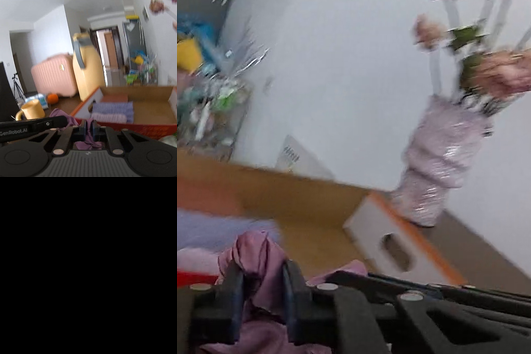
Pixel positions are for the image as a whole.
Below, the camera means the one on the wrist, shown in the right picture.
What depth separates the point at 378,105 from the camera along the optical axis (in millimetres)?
1233

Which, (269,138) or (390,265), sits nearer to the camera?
(390,265)

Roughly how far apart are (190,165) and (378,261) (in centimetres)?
26.6

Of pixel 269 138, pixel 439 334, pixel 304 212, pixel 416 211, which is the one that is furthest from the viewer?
pixel 269 138

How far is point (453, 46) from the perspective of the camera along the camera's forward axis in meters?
0.59

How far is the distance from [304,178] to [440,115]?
31.5cm

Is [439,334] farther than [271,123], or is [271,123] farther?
[271,123]

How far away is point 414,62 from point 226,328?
112.8cm

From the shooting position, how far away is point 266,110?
6.153 ft

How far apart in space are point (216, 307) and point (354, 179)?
3.901ft

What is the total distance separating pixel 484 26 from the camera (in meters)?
0.91

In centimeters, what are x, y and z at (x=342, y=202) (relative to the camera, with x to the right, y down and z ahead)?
(-1.6, 3.6, 54.7)

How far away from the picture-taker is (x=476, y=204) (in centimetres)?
89.3

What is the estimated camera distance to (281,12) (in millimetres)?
1922

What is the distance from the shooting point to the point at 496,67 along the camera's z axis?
20.38 inches

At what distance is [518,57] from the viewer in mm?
603

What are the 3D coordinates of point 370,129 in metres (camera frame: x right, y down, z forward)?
(0.057, -0.153, 1.251)

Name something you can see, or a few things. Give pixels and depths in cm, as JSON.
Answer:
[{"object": "purple cloth", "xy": [255, 258], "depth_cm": 13.1}]
